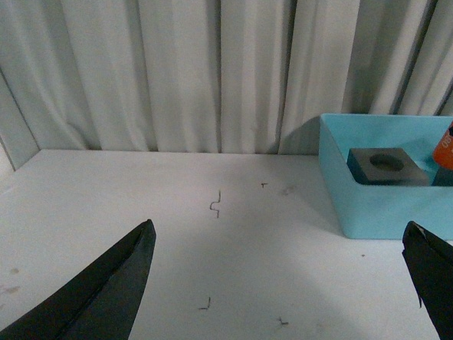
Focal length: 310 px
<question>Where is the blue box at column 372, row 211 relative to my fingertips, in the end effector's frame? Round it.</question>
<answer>It's 16 centimetres right, 19 centimetres down and 24 centimetres forward.</answer>
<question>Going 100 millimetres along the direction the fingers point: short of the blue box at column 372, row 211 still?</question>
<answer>yes</answer>
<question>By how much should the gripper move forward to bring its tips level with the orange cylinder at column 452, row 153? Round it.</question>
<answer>Still 30 centimetres.</answer>
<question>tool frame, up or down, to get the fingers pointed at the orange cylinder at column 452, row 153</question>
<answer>Go down.</answer>
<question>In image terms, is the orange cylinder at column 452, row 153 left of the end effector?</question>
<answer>no</answer>
